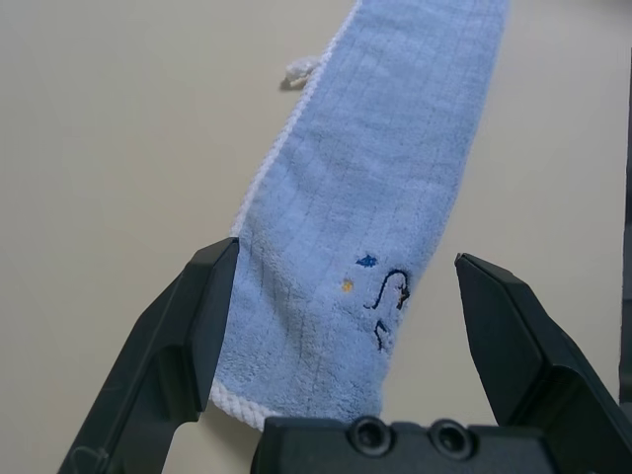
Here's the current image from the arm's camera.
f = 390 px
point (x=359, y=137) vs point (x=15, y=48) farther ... point (x=15, y=48)
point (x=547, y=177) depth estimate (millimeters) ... 246
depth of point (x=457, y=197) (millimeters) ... 245
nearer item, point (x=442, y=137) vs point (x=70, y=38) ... point (x=442, y=137)
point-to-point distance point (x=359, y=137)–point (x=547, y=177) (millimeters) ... 121
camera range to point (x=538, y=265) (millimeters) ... 221
